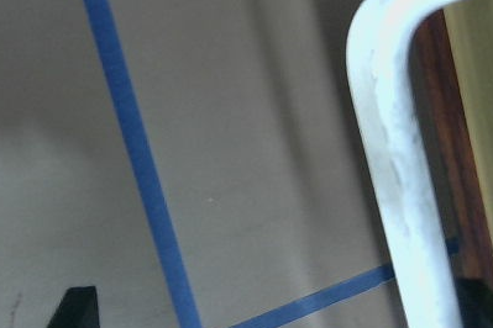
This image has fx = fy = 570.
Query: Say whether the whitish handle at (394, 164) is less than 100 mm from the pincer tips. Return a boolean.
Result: True
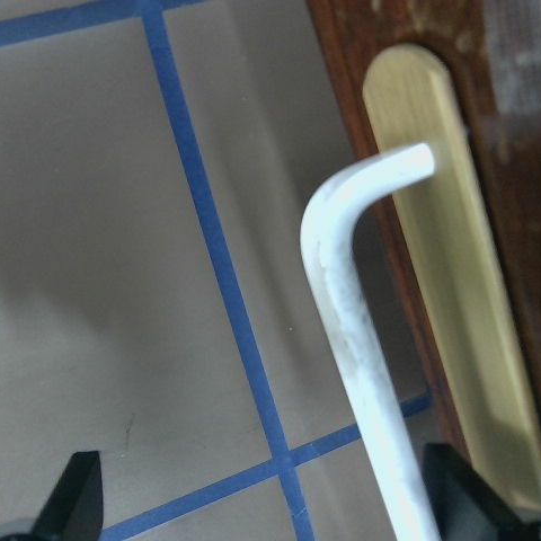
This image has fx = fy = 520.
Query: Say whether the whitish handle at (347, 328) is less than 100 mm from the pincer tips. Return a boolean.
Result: True
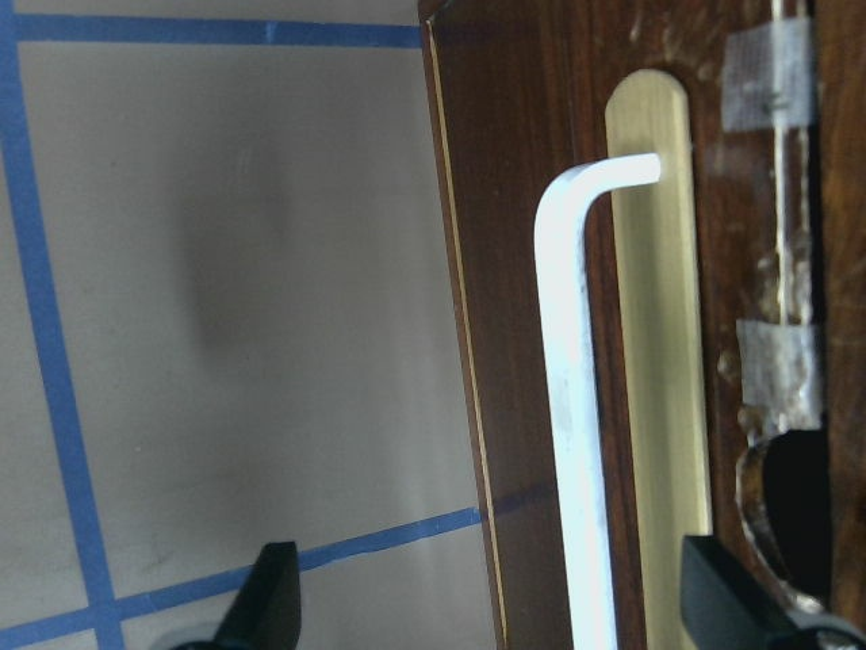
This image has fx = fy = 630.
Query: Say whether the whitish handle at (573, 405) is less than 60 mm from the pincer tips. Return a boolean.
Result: True
